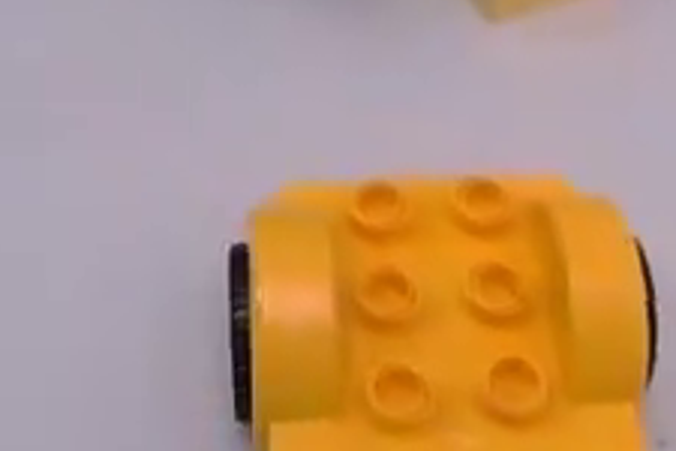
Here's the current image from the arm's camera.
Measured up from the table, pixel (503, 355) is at 2.5 centimeters.
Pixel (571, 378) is 2.3 centimeters above the table.
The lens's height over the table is 16.5 centimeters.
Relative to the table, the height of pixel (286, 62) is 0.0 centimeters.
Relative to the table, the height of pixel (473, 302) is 2.5 centimeters.
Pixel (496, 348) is 2.2 centimeters above the table.
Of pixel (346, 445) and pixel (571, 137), pixel (571, 137) is lower.
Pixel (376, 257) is 2.2 centimeters above the table.
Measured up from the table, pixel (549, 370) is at 2.2 centimeters.
